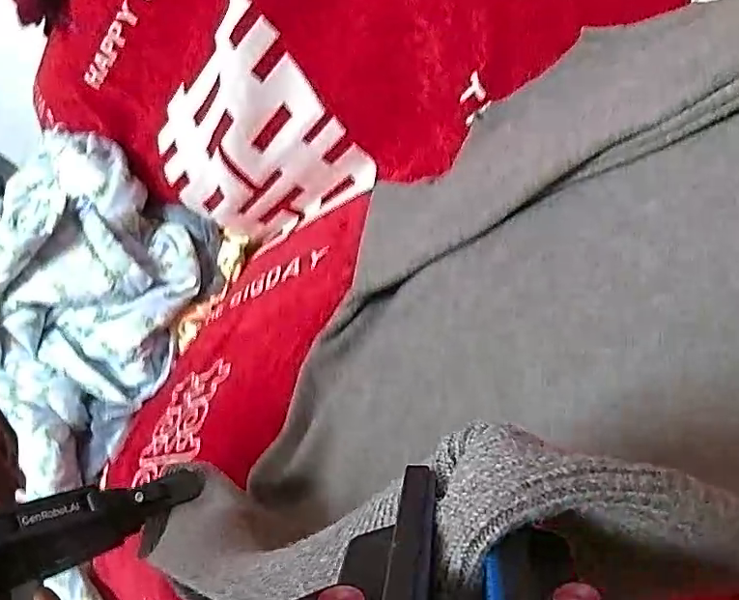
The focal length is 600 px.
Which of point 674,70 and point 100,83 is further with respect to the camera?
point 100,83

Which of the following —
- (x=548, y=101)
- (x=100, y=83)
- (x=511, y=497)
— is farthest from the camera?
(x=100, y=83)

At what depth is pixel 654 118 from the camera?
0.298 m

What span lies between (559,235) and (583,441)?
13.5cm

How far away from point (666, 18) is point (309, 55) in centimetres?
38.9

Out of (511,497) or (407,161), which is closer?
(511,497)

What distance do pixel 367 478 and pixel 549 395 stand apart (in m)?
0.136

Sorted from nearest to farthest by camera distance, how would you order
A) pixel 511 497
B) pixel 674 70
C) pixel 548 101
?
pixel 511 497 < pixel 674 70 < pixel 548 101

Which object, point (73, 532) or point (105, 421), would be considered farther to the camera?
point (105, 421)

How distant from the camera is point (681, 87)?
11.80 inches

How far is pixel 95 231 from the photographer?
0.800 meters

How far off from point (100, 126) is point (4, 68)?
63.9 centimetres

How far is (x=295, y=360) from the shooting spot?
1.759 feet

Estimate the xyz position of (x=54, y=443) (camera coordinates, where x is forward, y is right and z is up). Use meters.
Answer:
(0.799, -0.485, -0.207)

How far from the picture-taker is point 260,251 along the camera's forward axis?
0.890 metres

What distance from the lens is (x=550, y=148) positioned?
0.385m

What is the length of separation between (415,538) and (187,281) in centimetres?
80.8

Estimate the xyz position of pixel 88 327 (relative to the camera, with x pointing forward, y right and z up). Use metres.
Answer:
(0.812, -0.417, -0.034)

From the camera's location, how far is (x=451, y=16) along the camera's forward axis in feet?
1.706

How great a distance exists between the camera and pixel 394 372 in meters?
0.379

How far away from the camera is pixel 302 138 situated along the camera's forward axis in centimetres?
71.4

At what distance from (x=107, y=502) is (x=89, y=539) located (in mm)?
24

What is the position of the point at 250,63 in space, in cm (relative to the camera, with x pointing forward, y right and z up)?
(65.7, -14.6, 27.7)
